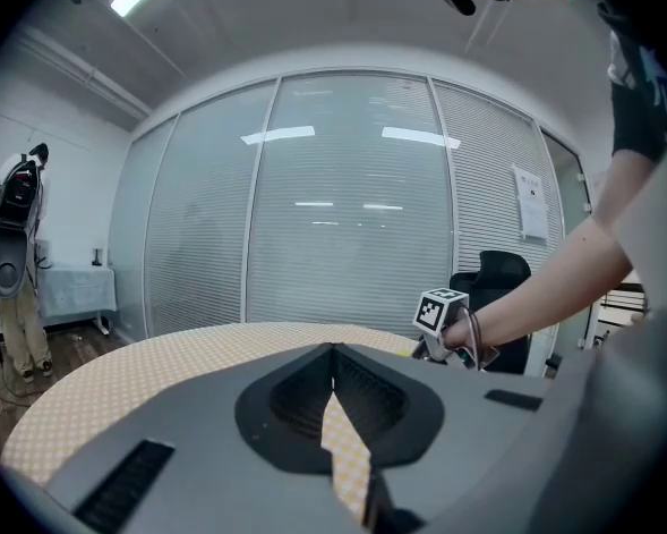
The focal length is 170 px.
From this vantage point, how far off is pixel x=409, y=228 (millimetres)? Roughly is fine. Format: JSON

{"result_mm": 806}

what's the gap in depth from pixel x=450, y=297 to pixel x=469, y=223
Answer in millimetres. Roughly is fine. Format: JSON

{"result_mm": 502}

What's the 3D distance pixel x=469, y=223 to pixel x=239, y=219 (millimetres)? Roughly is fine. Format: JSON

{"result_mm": 1274}

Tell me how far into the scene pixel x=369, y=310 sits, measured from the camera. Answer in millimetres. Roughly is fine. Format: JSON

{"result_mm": 830}

